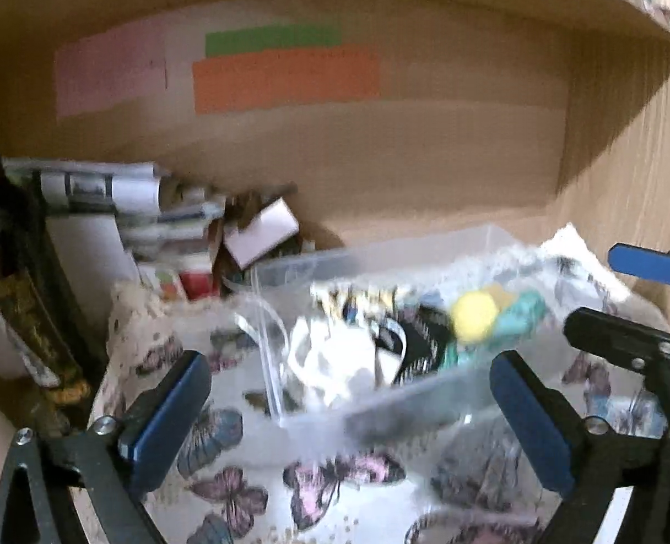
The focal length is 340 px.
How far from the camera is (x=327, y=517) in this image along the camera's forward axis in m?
0.17

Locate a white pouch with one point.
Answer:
[329, 365]

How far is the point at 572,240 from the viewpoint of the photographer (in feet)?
1.31

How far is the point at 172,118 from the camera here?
310 millimetres

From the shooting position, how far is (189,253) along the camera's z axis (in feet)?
0.93

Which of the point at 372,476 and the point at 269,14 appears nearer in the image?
the point at 372,476

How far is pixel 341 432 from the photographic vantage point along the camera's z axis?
0.19 meters

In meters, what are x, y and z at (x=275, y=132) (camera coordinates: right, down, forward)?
(-0.066, -0.153, 0.347)

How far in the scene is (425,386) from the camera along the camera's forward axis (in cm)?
18.1

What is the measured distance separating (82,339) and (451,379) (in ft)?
0.88

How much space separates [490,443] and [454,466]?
1.30 inches

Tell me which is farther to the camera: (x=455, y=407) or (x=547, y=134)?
(x=547, y=134)

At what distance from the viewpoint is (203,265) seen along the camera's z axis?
0.963ft

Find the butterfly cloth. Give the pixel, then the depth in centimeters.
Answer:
(263, 497), 18.2 centimeters

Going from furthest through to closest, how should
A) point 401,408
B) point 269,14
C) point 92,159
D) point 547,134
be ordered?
point 547,134
point 92,159
point 269,14
point 401,408

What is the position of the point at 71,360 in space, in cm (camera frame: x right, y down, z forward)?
(-19.5, 6.7, 18.8)

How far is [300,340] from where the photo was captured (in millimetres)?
231

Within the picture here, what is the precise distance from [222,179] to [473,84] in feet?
1.09

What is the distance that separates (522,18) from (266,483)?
0.57 metres
